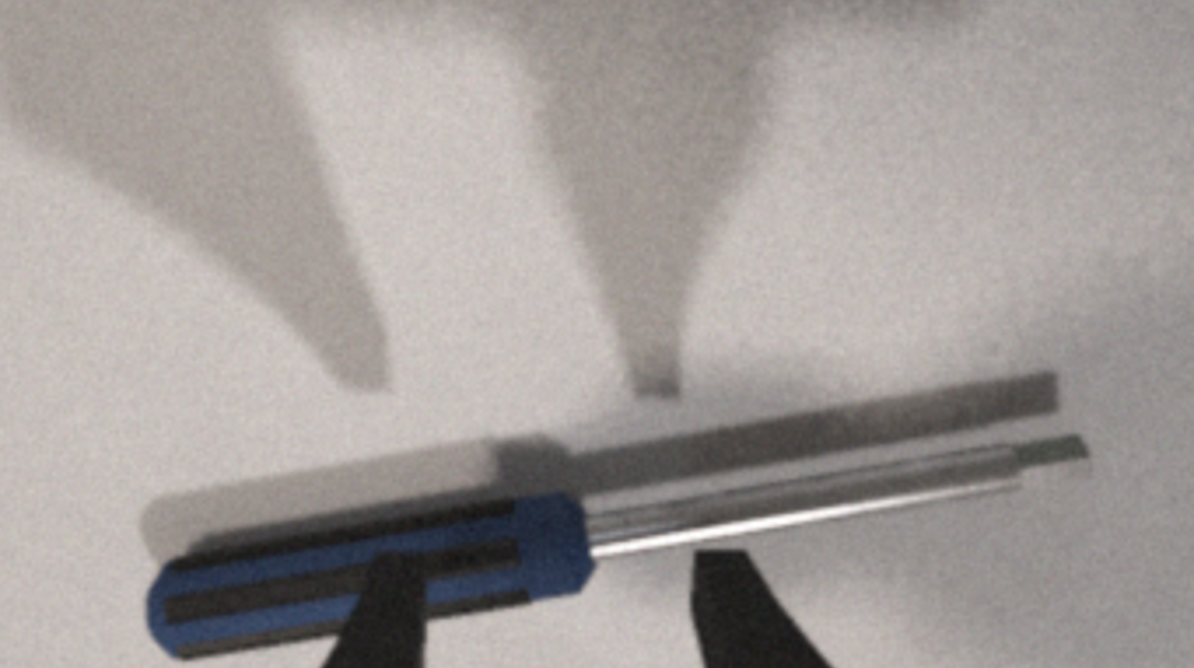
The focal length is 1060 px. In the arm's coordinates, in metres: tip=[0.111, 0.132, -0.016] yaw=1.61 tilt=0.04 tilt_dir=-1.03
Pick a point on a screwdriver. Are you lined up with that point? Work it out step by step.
Screwdriver: pixel (544, 547)
Spot straight below the gripper: (552, 464)
Offset right in the image ~ -0.001 m
Offset up in the image ~ -0.004 m
Image right, in the arm's axes = (cos(yaw), sin(yaw)) = (cos(1.61), sin(1.61)) = (-0.039, 0.999)
Image up, in the arm's axes = (-sin(yaw), cos(yaw)) = (-0.999, -0.039)
Move = offset right * image right + offset up * image up = -0.001 * (-0.039, 0.999) + (-0.004) * (-0.999, -0.039) = (0.004, -0.001) m
Goal = tip + move = (0.111, 0.132) + (0.004, -0.001) = (0.115, 0.131) m
Distance to move = sqrt(0.004**2 + (-0.001)**2) = 0.004 m
Lined up (within 0.02 m)? 0.004 < 0.02, so yes
